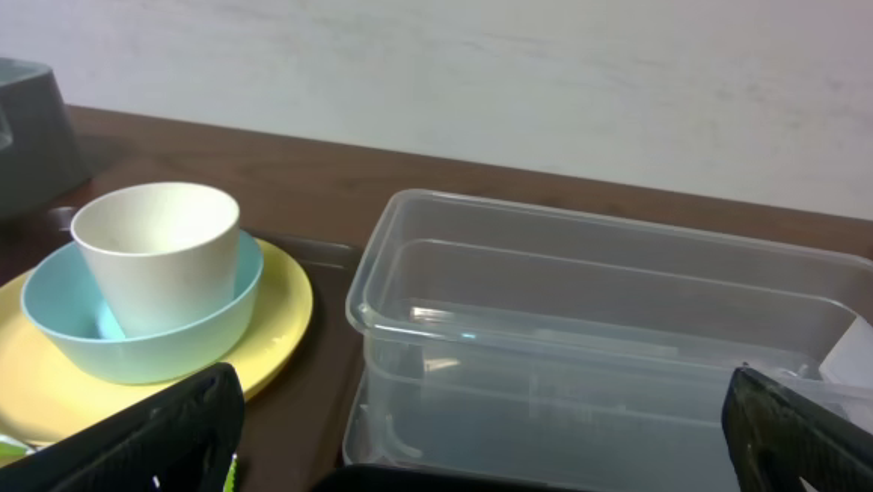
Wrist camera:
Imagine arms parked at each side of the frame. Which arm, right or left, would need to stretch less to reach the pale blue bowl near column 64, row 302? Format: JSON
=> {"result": "left"}
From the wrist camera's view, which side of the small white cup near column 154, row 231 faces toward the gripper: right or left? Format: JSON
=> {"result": "right"}
